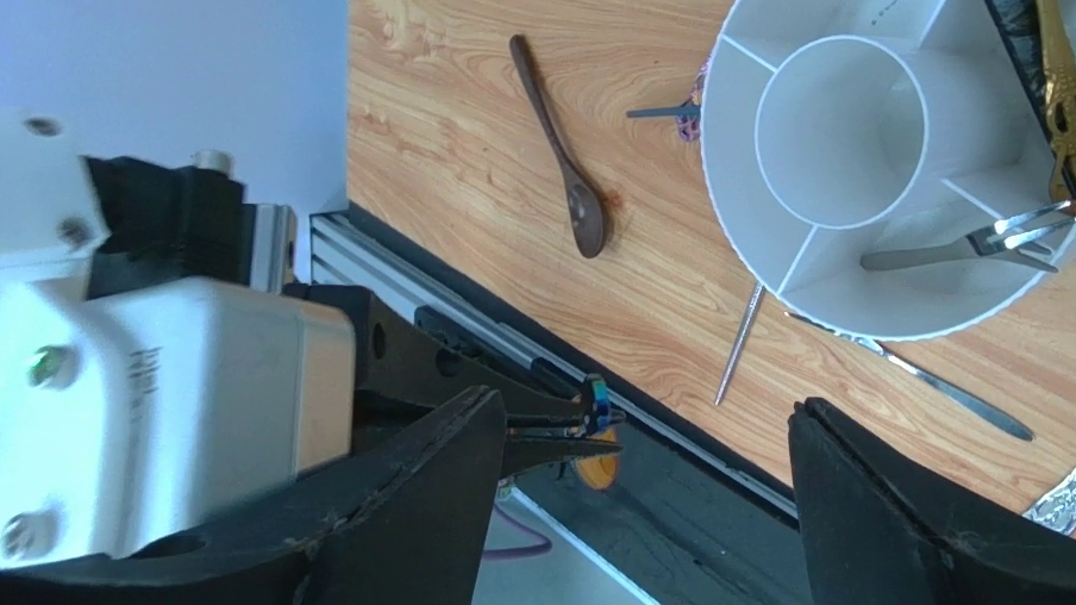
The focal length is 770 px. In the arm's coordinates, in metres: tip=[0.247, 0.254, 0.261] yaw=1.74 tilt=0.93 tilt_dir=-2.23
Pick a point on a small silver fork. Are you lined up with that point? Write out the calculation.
Small silver fork: at (998, 243)
Going straight down, the gripper lands at: (978, 265)
Gap right in the image ≈ 0.014 m
Gap up in the image ≈ 0.013 m
Image right, in the arm's axes = (cos(yaw), sin(yaw)) = (cos(1.74), sin(1.74)) = (-0.168, 0.986)
Image up, in the arm's axes = (-sin(yaw), cos(yaw)) = (-0.986, -0.168)
Move = gap right * image right + gap up * image up = 0.014 * (-0.168, 0.986) + 0.013 * (-0.986, -0.168) = (-0.015, 0.012) m
New position = tip + move = (0.247, 0.254) + (-0.015, 0.012) = (0.232, 0.266) m
Distance to move = sqrt((-0.015)^2 + 0.012^2) = 0.019 m
Lined up (within 0.02 m)? 0.019 < 0.02, so yes
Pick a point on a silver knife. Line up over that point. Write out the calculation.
Silver knife: at (1002, 422)
Going straight down, the gripper lands at: (978, 265)
Gap right in the image ≈ -0.006 m (as if seen from straight overhead; perspective puts the point's pixel right of the landing spot)
Gap up in the image ≈ -0.084 m
Image right, in the arm's axes = (cos(yaw), sin(yaw)) = (cos(1.74), sin(1.74)) = (-0.168, 0.986)
Image up, in the arm's axes = (-sin(yaw), cos(yaw)) = (-0.986, -0.168)
Move = gap right * image right + gap up * image up = -0.006 * (-0.168, 0.986) + (-0.084) * (-0.986, -0.168) = (0.084, 0.008) m
New position = tip + move = (0.247, 0.254) + (0.084, 0.008) = (0.331, 0.262) m
Distance to move = sqrt(0.084^2 + 0.008^2) = 0.084 m
Lined up before moving (within 0.02 m)? 0.084 >= 0.02, so no
